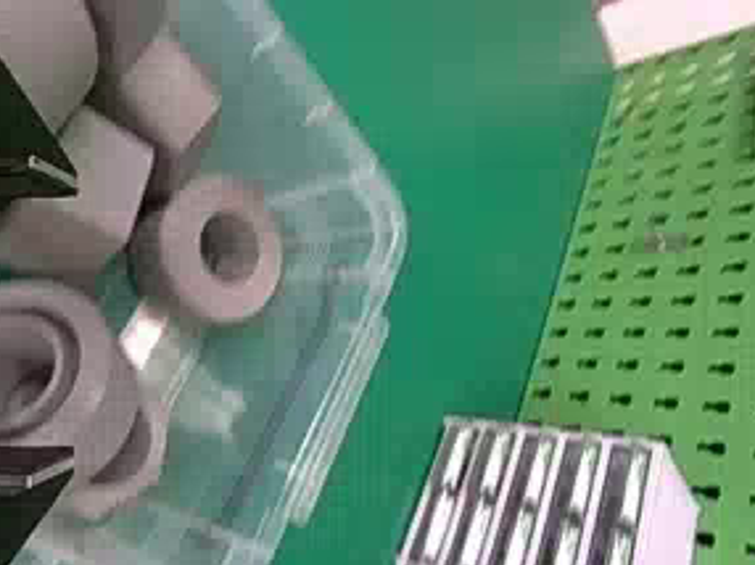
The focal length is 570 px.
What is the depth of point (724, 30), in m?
1.080
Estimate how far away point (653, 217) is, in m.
0.826
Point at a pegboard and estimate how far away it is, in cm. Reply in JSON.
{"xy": [706, 349], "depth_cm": 67.1}
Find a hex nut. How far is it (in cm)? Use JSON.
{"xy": [59, 236], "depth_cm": 27.5}
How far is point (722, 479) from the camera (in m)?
0.584
